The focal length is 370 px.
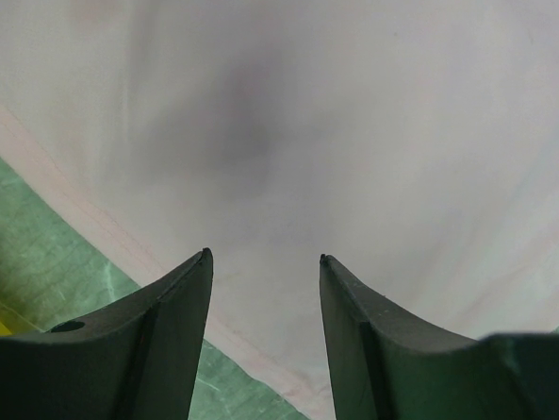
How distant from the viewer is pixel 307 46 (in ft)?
0.631

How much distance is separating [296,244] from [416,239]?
0.277ft

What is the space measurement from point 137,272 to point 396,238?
0.165 m

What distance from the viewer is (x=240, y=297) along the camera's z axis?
0.768 feet

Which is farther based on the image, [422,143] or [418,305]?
[418,305]

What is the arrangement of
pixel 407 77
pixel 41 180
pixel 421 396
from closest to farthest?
pixel 421 396
pixel 41 180
pixel 407 77

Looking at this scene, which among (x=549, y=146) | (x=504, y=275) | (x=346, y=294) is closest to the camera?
(x=346, y=294)

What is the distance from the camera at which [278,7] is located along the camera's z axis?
0.601 ft

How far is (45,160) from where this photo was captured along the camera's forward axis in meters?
0.182

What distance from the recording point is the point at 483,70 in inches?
8.64

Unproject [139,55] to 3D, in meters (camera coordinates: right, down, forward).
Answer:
(-0.067, -0.074, 0.176)

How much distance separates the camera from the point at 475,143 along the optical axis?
0.235 meters

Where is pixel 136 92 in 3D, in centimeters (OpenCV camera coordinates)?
(-7.0, -5.8, 18.1)

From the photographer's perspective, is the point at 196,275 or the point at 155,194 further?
the point at 155,194

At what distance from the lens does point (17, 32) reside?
16.3cm

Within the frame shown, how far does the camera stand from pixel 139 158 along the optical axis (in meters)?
0.192

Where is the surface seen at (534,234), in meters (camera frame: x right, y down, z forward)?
(0.192, 0.018, 0.274)

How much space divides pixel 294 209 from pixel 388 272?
8.6 centimetres

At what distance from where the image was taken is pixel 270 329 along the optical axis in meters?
0.248

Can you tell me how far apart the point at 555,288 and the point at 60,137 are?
0.370 meters

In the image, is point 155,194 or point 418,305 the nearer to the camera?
point 155,194

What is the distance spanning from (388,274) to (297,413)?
13.2 centimetres

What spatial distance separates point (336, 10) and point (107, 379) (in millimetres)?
192
